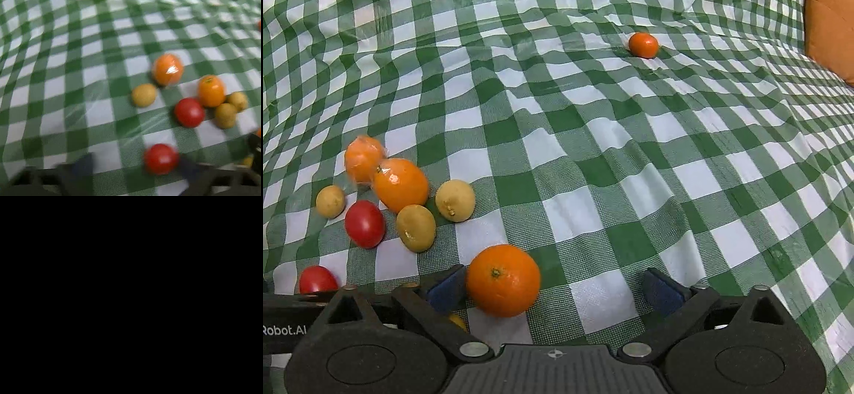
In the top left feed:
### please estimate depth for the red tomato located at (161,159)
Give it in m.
0.141 metres

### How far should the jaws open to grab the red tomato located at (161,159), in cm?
3.3 centimetres

